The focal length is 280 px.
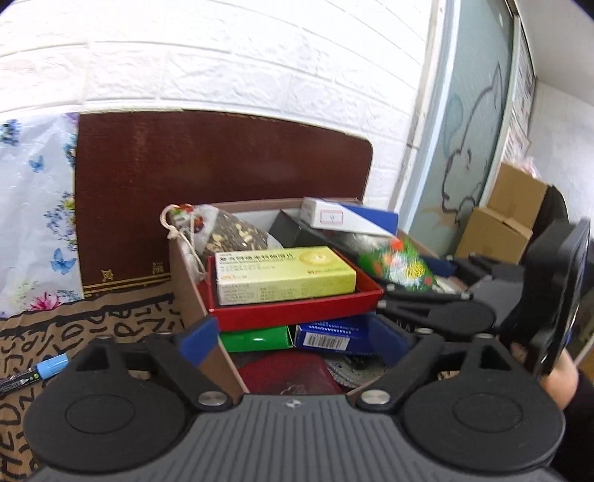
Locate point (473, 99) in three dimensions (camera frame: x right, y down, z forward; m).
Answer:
(0.651, -0.545, 0.720)

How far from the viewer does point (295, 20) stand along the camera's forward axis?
31.3cm

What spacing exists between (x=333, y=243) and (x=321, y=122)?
256 mm

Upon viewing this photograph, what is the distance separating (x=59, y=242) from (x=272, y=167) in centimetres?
30.8

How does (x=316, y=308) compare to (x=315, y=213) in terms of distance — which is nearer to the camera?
(x=316, y=308)

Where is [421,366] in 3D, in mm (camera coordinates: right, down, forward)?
(38, 34, 70)

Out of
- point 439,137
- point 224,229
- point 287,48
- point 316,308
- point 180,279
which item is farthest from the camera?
point 439,137

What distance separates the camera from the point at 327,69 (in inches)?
15.52

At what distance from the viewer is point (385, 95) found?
0.50 meters

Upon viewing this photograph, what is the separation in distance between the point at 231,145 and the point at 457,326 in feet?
1.04

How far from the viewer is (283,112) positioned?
0.39 meters

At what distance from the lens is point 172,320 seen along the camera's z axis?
29.8 cm

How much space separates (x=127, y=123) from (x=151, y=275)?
20.5 centimetres

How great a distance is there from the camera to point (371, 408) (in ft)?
0.18

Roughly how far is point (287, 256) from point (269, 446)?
0.22 metres

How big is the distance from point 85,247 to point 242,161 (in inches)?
9.27

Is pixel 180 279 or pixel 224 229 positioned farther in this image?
pixel 224 229

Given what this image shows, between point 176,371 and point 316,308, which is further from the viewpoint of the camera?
point 316,308

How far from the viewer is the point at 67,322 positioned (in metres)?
0.24

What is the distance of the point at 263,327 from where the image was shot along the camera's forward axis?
0.614ft

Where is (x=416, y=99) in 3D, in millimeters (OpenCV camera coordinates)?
(313, -384, 569)

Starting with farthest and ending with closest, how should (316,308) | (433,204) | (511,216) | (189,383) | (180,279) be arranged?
(511,216) → (433,204) → (180,279) → (316,308) → (189,383)

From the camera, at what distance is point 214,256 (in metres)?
0.25
